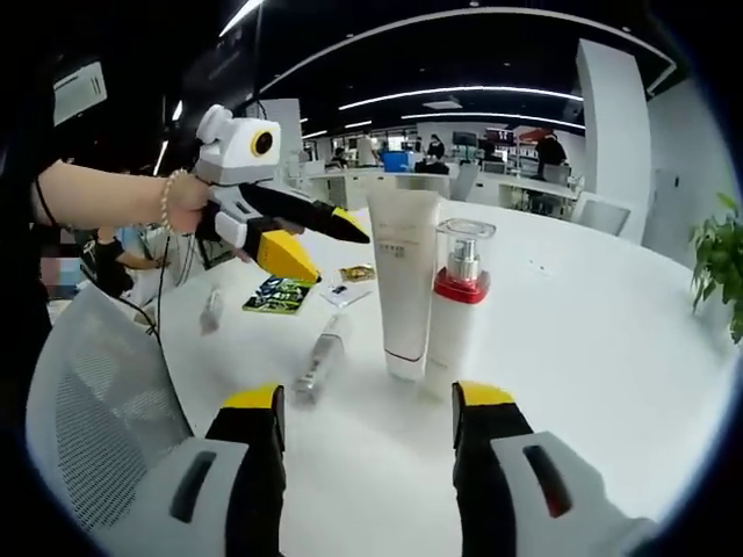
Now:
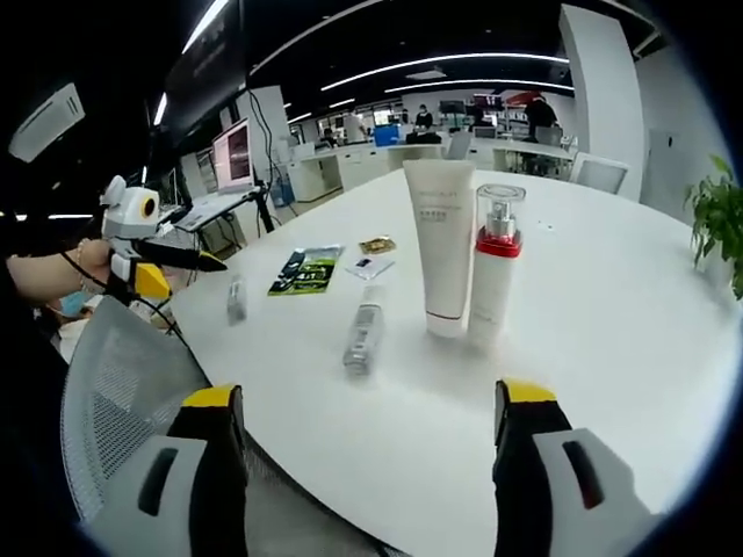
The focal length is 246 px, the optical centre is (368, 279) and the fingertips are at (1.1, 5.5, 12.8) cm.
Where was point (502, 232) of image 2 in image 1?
[463, 274]
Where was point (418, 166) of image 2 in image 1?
[382, 195]
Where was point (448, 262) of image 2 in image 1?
[406, 301]
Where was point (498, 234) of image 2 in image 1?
[459, 277]
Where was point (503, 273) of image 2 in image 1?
[461, 318]
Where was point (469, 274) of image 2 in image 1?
[428, 315]
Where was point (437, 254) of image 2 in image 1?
[394, 291]
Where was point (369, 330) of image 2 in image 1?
[322, 360]
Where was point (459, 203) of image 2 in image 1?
[417, 239]
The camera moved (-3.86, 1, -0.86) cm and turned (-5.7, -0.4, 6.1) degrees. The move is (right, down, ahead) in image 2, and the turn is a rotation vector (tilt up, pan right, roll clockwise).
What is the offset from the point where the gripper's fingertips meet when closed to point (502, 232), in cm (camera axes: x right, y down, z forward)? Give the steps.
In image 1: (463, 274)
Lens distortion: too large to triangulate
Estimated depth ≈ 16.7 cm
Right of the camera ≈ 10.3 cm
Down from the camera ≈ -3.6 cm
From the fingertips = (right, down, depth) − fingertips = (10.3, -3.6, 16.7) − (1.1, 5.5, 12.8) = (9.2, -9.1, 3.9) cm
If I closed now, would that point be between the fingertips? no
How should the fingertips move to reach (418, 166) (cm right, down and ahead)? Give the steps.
In image 1: (382, 195)
Lens distortion: too large to triangulate
Estimated depth ≈ 18.3 cm
Right of the camera ≈ 4.1 cm
Down from the camera ≈ -9.2 cm
From the fingertips = (right, down, depth) − fingertips = (4.1, -9.2, 18.3) − (1.1, 5.5, 12.8) = (3.0, -14.7, 5.5) cm
If I closed now, would that point be between the fingertips? no
